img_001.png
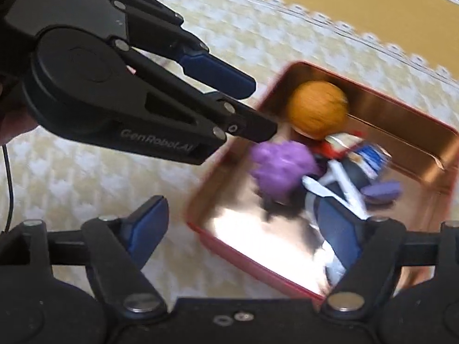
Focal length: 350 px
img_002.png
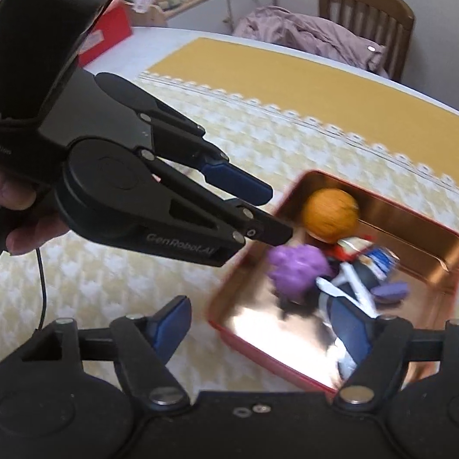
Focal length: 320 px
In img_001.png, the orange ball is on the right.
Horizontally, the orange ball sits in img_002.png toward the right.
